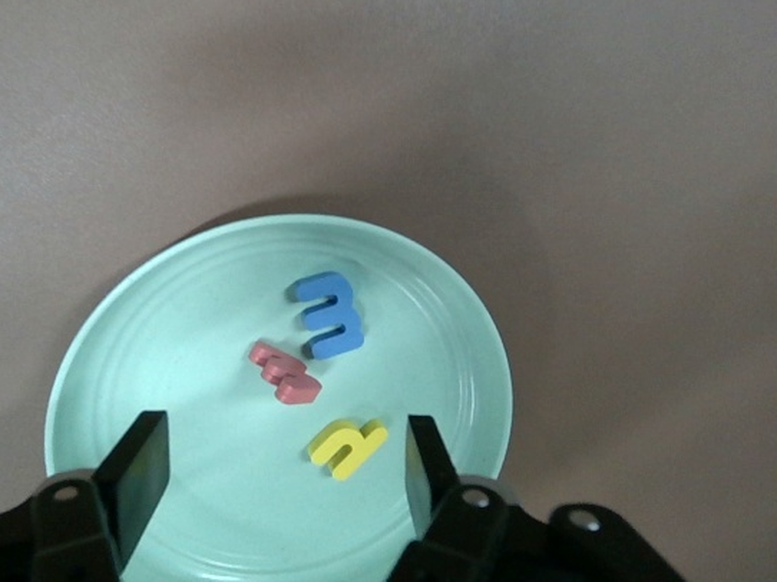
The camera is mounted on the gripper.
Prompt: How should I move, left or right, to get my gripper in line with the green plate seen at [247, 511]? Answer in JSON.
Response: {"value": "left"}

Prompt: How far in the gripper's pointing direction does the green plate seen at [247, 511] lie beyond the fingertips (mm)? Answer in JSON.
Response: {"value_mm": 97}

